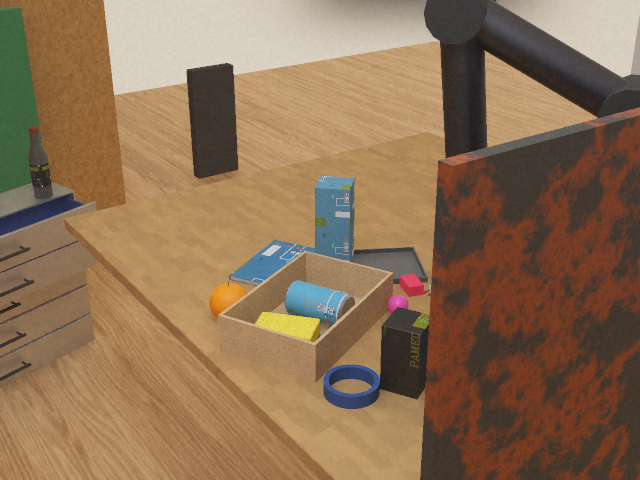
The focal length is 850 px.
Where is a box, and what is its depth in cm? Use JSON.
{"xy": [335, 217], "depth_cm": 170.9}
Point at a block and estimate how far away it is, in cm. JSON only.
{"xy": [411, 285], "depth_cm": 171.1}
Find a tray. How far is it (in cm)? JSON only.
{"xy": [392, 261], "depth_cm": 185.1}
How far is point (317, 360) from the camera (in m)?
1.43
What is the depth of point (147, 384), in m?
2.79
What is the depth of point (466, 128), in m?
1.41
